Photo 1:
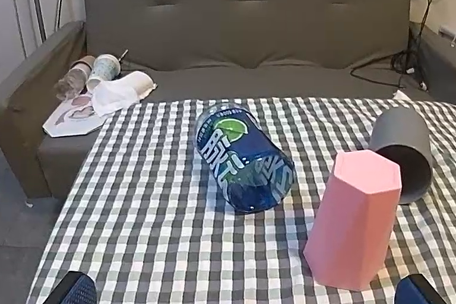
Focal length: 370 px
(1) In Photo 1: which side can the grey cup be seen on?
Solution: Right.
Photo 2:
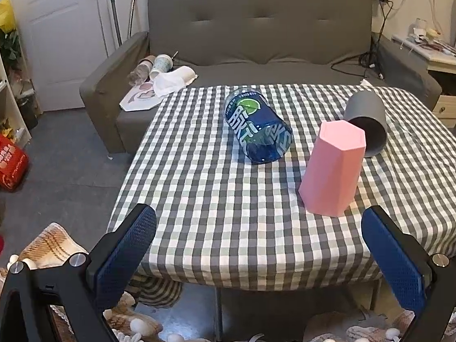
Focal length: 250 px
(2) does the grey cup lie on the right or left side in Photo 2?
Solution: Right.
